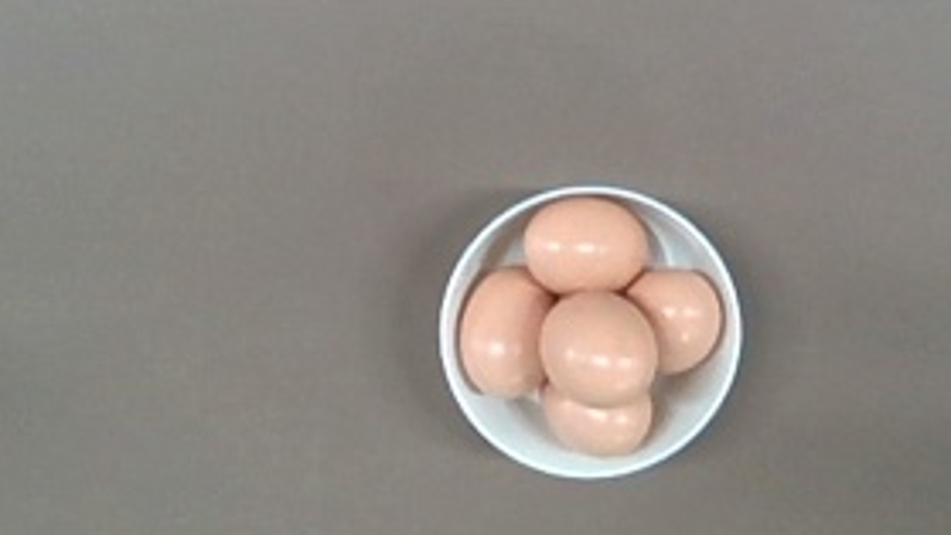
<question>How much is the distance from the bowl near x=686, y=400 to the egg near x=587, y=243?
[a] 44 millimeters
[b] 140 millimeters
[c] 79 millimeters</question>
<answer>[c]</answer>
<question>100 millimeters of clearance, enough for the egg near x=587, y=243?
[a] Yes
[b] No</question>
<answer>[a]</answer>
